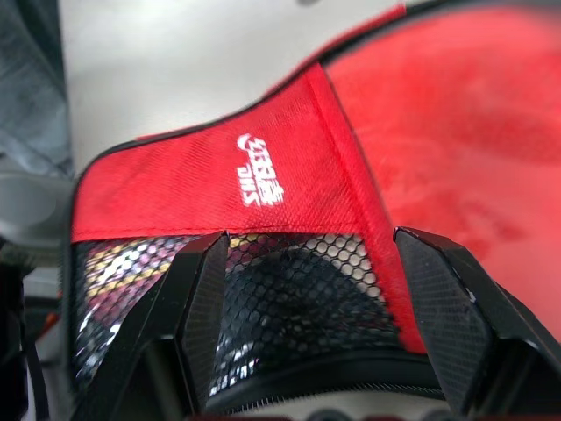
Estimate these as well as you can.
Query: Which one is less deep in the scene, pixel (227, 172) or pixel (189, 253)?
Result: pixel (189, 253)
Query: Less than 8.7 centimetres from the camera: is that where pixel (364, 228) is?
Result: no
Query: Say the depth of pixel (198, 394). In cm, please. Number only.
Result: 7
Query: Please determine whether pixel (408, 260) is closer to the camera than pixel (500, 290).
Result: no
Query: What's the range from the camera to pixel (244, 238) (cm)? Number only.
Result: 14
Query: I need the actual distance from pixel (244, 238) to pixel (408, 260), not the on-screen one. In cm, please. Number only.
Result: 6
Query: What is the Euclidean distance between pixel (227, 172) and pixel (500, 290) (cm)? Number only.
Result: 11
